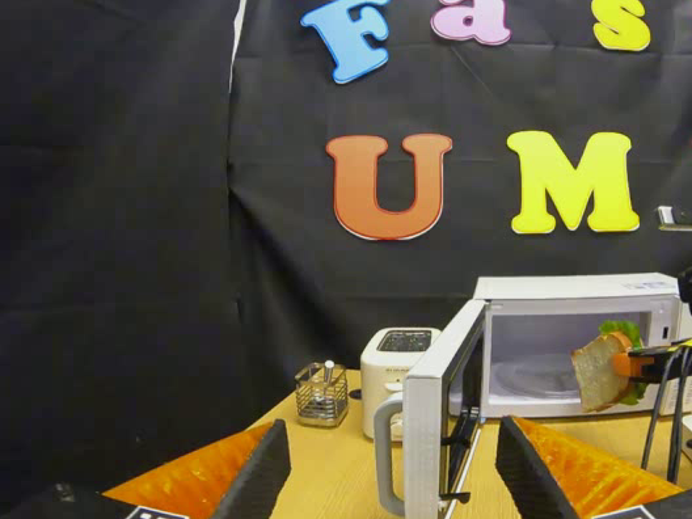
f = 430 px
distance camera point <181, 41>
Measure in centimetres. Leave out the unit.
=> 85.5
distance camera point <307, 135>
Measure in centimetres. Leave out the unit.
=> 102.7
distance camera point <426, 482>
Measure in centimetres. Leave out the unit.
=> 31.5
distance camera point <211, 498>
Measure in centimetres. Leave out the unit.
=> 9.3
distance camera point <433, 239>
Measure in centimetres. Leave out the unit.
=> 97.2
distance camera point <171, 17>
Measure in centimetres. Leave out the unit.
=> 81.7
